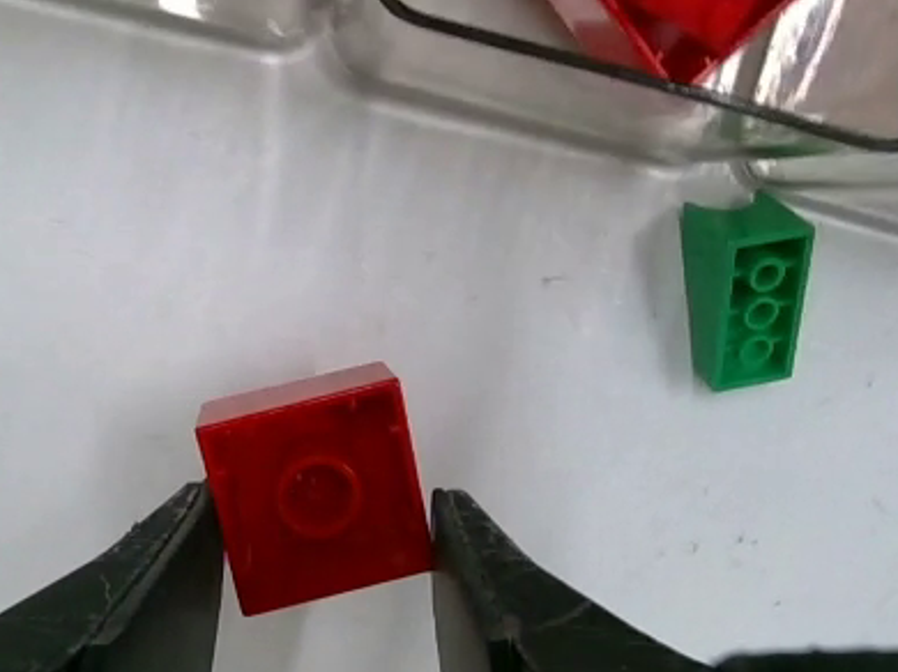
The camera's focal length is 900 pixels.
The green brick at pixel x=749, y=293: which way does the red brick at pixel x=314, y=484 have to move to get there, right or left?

Right.

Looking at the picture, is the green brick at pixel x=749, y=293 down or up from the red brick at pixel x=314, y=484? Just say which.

Up.

